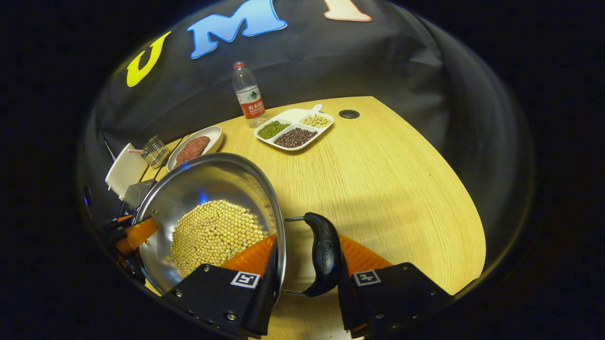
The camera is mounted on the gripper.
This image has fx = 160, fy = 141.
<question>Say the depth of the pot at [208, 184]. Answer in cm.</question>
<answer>About 19.9 centimeters</answer>
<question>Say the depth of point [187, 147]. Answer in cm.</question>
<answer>About 34.6 centimeters</answer>
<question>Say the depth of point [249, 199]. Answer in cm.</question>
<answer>About 18.4 centimeters</answer>
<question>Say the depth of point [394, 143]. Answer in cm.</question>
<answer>About 25.1 centimeters</answer>
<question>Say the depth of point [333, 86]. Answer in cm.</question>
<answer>About 42.0 centimeters</answer>
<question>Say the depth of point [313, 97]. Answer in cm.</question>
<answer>About 45.9 centimeters</answer>
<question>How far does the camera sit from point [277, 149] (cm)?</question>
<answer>About 30.4 centimeters</answer>
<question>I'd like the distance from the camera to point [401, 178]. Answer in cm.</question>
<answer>About 19.6 centimeters</answer>
